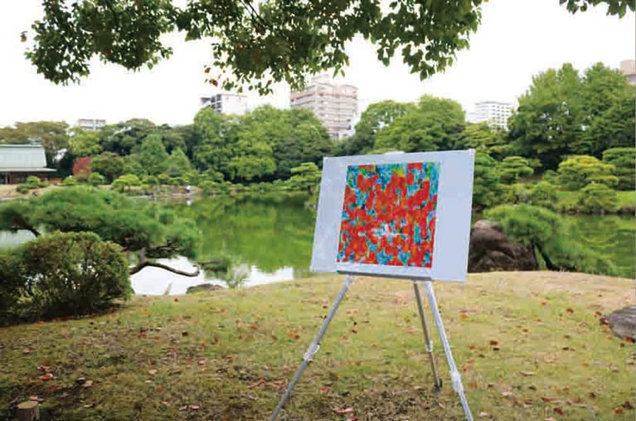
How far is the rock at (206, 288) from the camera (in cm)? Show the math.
Edge pixels: (185, 291), (223, 286)
Real size ≈ 39.0 cm
Apparent size = sqrt((223 - 185)^2 + (291 - 286)^2) = 38 px
Focal length ≈ 530 px
Depth = focal length * real size / apparent size = 530 * 39.0 / 38 = 543.9 cm
